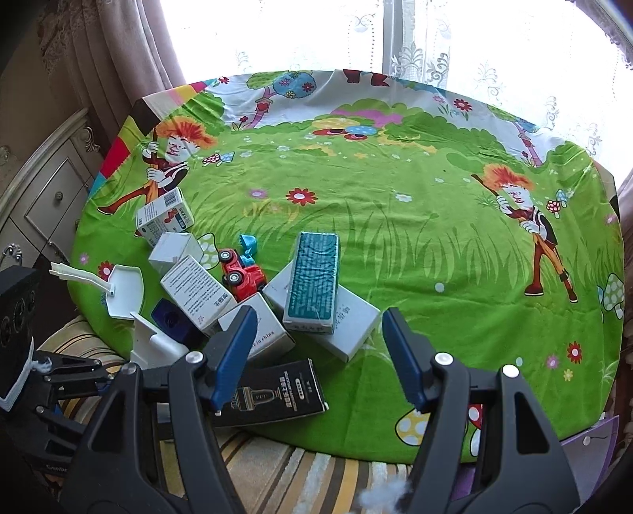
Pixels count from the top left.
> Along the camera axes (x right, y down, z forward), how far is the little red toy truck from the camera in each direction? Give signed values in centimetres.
(-6.5, 2.6, 19.7)
